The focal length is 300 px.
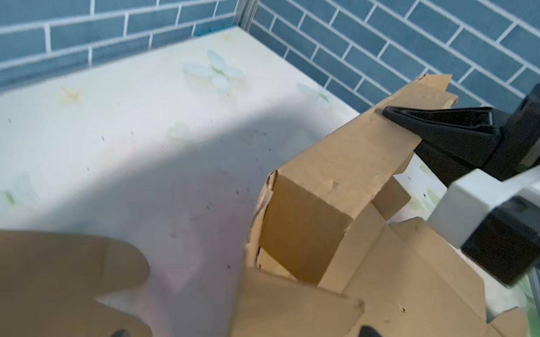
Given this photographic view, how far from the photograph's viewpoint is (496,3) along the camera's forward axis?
56.3 centimetres

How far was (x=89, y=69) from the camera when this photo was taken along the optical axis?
385 millimetres

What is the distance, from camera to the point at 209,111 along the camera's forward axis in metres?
0.443

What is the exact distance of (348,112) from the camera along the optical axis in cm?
65.2

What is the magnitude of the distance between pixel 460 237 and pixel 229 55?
517 millimetres

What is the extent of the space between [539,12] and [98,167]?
2.360 feet

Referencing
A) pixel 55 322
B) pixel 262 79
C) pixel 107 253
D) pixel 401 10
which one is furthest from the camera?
pixel 401 10

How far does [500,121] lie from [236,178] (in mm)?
260

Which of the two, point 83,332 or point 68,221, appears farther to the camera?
point 68,221

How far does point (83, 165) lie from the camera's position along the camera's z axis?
0.960 feet

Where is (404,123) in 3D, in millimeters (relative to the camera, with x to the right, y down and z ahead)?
(104, -33, 244)

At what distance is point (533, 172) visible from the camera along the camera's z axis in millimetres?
188

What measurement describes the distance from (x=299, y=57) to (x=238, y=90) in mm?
296

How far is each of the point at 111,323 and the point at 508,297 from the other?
0.546 metres

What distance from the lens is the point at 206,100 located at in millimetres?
458

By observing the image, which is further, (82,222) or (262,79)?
(262,79)

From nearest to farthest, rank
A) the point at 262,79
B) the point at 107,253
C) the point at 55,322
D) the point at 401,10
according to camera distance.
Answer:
the point at 55,322, the point at 107,253, the point at 262,79, the point at 401,10

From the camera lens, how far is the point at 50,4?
32.8 centimetres

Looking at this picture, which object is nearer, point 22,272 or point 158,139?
point 22,272

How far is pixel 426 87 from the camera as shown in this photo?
332 millimetres

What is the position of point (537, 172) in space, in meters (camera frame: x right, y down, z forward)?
(0.152, 0.002, 0.187)

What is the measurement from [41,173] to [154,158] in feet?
0.370

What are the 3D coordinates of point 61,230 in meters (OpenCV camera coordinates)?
(-0.185, 0.051, 0.245)
